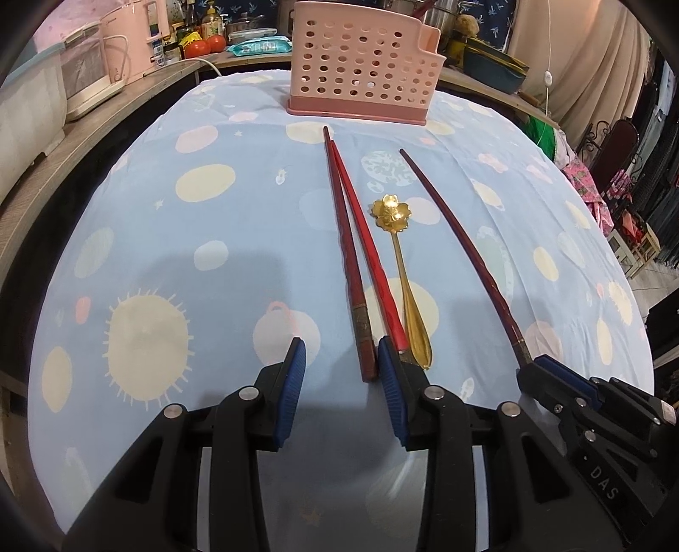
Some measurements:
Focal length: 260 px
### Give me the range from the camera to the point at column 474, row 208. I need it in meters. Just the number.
0.199

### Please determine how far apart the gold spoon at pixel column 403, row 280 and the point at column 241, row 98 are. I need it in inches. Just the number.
13.1

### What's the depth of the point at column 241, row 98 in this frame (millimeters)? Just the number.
284

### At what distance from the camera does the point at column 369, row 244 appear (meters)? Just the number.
0.161

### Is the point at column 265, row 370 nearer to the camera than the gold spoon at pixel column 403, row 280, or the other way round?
point at column 265, row 370

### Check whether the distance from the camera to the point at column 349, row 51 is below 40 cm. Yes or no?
yes

